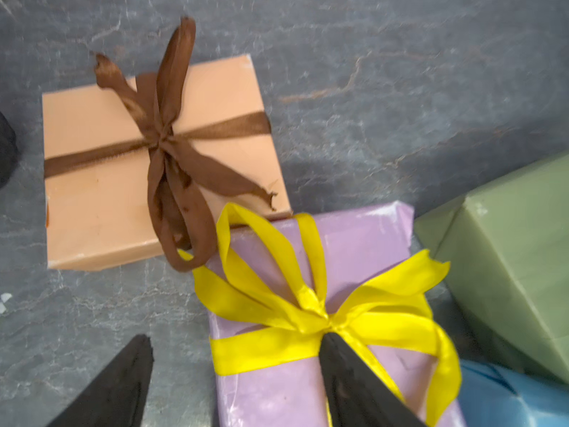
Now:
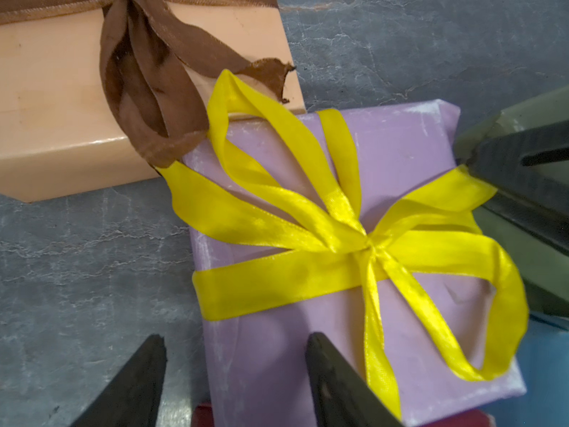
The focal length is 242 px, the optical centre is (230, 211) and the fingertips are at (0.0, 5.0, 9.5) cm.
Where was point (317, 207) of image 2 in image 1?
[288, 300]
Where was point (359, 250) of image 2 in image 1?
[322, 329]
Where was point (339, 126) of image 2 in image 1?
[311, 230]
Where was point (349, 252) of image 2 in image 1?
[313, 332]
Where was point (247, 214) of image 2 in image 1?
[242, 302]
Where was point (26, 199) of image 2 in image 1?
[93, 270]
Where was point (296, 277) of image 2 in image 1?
[279, 346]
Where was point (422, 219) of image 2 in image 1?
[377, 303]
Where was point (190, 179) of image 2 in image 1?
[205, 275]
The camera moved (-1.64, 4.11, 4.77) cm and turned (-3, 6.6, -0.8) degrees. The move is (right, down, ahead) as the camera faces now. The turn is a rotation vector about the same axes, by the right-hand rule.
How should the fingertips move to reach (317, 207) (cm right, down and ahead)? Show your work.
Match in image 1: (288, 300)
Lens distortion: small, but non-square pixels can throw off triangulation
Estimated depth ≈ 9.4 cm
Right of the camera = (x − centre x) × depth / focal length = (317 − 230) × 9.4 / 242 = 3.4 cm
Down from the camera = (y − centre y) × depth / focal length = (207 − 211) × 9.4 / 242 = -0.2 cm
Offset = (right, down, depth) − fingertips = (3.4, -0.2, 9.4) − (0.0, 5.0, 9.5) = (3.4, -5.2, -0.1) cm
Is that point where the fingertips would close? no
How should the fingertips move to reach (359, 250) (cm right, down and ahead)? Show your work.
Match in image 1: (322, 329)
Lens distortion: small
Corrected for the turn = (322, 329) rotated by (3, -6.6, 0.8) degrees = (288, 311)
Shift in x = 288 − 359 = -71 px
Pixels from centre = 288 − 230 = 58 px
Depth = (focal length × move right − pixels from centre × move ahead) / shift = (242 × (-1.64) − 58 × 4.77) / (-71) = (-396.88 − 276.66) / (-71) = -673.54 / (-71) = 9.5 cm
Right of the camera = (x − centre x) × depth / focal length = (359 − 230) × 9.5 / 242 = 5.1 cm
Down from the camera = (y − centre y) × depth / focal length = (250 − 211) × 9.5 / 242 = 1.5 cm
Offset = (right, down, depth) − fingertips = (5.1, 1.5, 9.5) − (0.0, 5.0, 9.5) = (5.1, -3.5, 0.0) cm
Is that point where the fingertips would close? no
